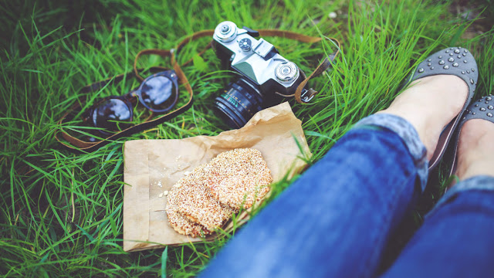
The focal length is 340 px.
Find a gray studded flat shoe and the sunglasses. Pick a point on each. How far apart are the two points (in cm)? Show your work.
Gray studded flat shoe: at (450, 67), depth ≈ 44.4 cm
Sunglasses: at (123, 105), depth ≈ 47.4 cm
Offset across the image ≈ 43.6 cm
Depth offset = 47.4 - 44.4 = 3.0 cm
Straight-line distance = √(offset across the image² + depth offset²) = √(43.6² + 3.0²) = 43.7 cm
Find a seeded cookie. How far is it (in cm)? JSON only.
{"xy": [238, 177], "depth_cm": 40.5}
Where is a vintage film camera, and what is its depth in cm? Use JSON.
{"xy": [252, 72], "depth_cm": 42.3}
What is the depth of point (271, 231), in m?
0.280
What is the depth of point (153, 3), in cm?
54.6
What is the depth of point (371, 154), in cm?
31.1
